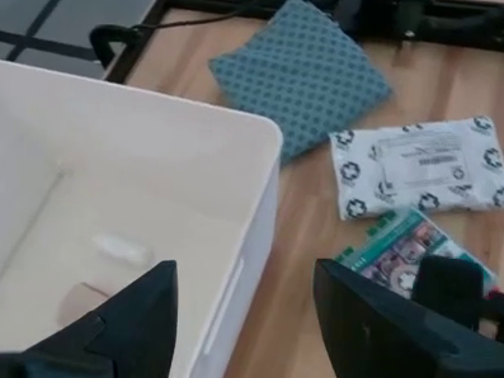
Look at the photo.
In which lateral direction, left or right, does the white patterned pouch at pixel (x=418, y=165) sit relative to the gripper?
right
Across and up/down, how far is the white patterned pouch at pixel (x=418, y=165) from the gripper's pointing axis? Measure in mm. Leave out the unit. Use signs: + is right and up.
[232, -63]
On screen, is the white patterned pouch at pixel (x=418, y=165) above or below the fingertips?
above
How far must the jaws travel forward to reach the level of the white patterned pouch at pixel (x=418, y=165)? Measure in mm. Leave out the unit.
377
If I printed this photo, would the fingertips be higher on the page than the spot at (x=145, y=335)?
yes
